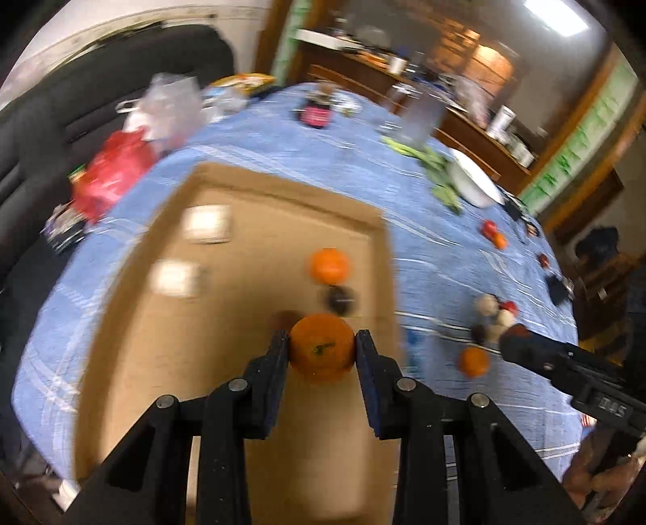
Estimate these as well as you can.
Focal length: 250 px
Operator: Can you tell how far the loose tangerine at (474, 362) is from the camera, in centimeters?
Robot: 21.3 centimeters.
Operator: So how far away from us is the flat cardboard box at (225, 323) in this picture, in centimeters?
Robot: 17.4 centimeters.
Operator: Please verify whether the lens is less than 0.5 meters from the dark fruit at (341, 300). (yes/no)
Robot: Yes.
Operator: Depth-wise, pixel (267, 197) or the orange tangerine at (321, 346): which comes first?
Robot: The orange tangerine at (321, 346).
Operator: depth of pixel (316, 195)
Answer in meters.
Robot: 0.243 meters.
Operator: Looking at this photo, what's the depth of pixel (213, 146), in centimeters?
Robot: 27.1 centimeters.
